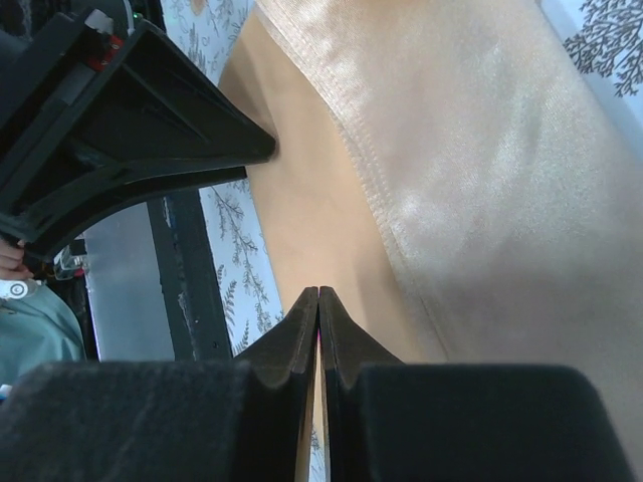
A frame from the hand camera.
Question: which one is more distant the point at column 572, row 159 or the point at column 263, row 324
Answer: It's the point at column 263, row 324.

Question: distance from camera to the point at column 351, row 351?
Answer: It's roughly 3.3 inches from the lens.

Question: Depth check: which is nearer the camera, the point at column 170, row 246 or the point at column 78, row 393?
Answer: The point at column 78, row 393 is nearer the lens.

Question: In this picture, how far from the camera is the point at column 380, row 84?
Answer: Roughly 6.0 inches from the viewpoint.

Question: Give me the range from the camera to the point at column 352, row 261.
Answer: Roughly 7.3 inches.

